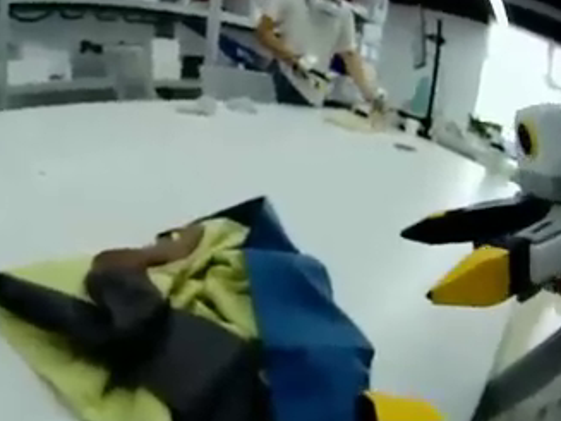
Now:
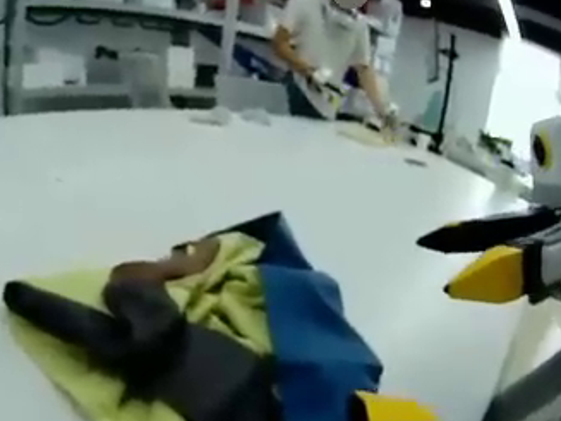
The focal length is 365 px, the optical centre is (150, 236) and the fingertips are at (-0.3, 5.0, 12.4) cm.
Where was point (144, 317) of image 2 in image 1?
[125, 305]
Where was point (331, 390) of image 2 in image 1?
[320, 375]
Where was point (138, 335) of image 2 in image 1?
[119, 323]
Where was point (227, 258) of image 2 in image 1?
[211, 243]
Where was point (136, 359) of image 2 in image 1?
[118, 346]
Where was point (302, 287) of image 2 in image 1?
[287, 270]
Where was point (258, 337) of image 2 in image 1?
[243, 322]
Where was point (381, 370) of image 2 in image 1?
[373, 353]
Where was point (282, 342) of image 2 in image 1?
[268, 327]
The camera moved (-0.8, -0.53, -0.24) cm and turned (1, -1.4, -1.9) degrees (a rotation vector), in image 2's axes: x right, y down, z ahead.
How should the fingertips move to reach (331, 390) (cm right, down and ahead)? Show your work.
In image 1: (320, 375)
Lens distortion: too large to triangulate
Depth by eye ~ 20.6 cm
Right of the camera ~ 12.1 cm
Down from the camera ~ 10.3 cm
From the fingertips = (right, down, depth) - fingertips = (12.1, 10.3, 20.6) - (-0.3, 5.0, 12.4) = (12.4, 5.3, 8.2) cm
If I closed now, would that point be between the fingertips? no
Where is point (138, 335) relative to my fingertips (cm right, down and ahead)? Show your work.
In image 1: (119, 323)
Lens distortion: small
Without the rotation = (119, 323) rotated by (-1, 1.4, 1.9) degrees = (125, 329)
Parallax in x = 125 - 138 = -13 px
Pixels from centre = 125 - 150 = -25 px
Depth = (focal length * move right - pixels from centre * move ahead) / parallax = (365 * (-0.8) - (-25) * (-0.24)) / (-13) = (-292 - 6) / (-13) = -298 / (-13) = 22.9 cm
Right of the camera ~ -0.8 cm
Down from the camera ~ 6.4 cm
From the fingertips = (right, down, depth) - fingertips = (-0.8, 6.4, 22.9) - (-0.3, 5.0, 12.4) = (-0.5, 1.4, 10.5) cm
If I closed now, would that point be between the fingertips? no
